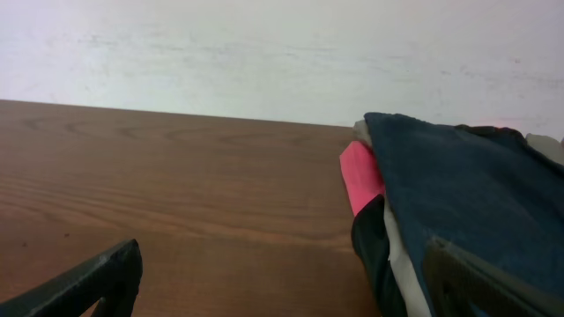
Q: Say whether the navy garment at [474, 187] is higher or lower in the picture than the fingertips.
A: Higher.
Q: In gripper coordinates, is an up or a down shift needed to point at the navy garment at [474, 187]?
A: Down.
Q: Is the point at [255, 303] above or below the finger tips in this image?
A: Below.
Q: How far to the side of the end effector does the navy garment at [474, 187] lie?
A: 24.4 cm to the right.
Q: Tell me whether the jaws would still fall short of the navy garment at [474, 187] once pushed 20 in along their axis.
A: Nope.
